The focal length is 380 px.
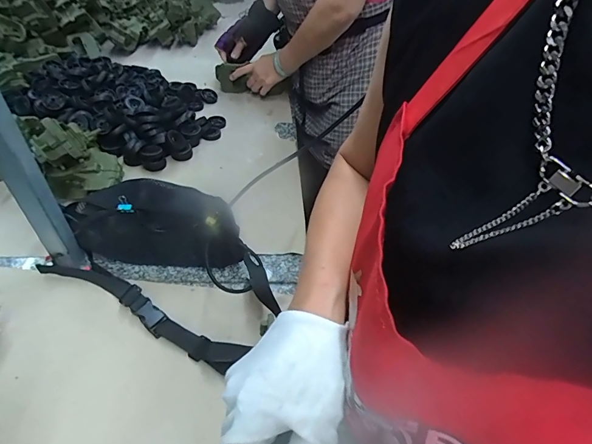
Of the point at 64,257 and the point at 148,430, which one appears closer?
the point at 148,430

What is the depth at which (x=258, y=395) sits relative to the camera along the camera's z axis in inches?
8.77

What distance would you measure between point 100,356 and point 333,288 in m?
0.37

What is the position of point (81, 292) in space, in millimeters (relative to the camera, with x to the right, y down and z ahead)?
(-315, 103, 553)

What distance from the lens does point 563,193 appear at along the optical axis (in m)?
0.14

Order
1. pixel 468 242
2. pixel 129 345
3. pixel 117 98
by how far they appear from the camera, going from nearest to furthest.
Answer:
1. pixel 468 242
2. pixel 129 345
3. pixel 117 98

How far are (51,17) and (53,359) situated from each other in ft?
3.15

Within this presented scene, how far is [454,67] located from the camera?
18.6 centimetres

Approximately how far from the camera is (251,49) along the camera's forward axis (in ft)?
3.36

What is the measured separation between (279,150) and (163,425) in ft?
1.94

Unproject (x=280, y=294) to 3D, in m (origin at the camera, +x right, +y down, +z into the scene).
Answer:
(-0.024, 0.112, 0.580)

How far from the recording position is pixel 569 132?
140 millimetres

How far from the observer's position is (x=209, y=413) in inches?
18.03

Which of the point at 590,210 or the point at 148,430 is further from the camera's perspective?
the point at 148,430

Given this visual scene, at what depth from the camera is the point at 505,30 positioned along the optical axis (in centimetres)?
16.3

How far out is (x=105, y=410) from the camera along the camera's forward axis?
44.8 centimetres

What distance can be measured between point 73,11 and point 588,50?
1.22 m

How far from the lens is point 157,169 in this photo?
768 millimetres

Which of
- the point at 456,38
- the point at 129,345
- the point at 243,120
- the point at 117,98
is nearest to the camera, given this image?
the point at 456,38

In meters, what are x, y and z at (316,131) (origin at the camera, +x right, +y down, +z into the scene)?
(0.057, -0.254, 1.062)

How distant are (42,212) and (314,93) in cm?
68.1

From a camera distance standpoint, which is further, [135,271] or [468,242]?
[135,271]

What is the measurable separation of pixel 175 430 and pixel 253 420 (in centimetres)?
28.1
